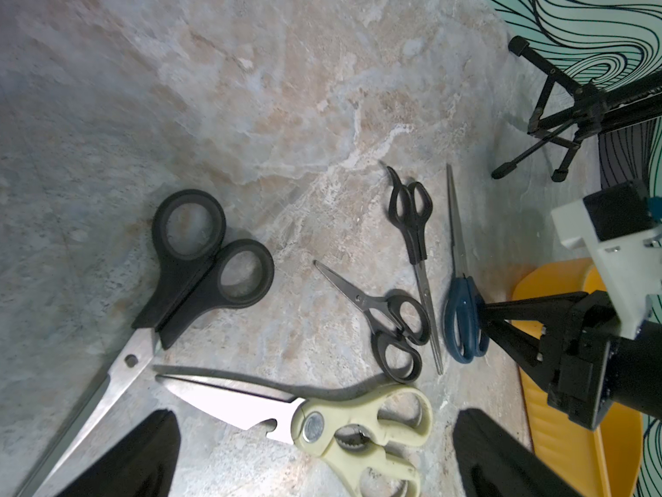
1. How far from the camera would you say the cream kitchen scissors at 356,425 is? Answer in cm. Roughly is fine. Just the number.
19
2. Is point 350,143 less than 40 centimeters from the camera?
Yes
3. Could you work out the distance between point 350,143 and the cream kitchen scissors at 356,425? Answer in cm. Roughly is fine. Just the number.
18
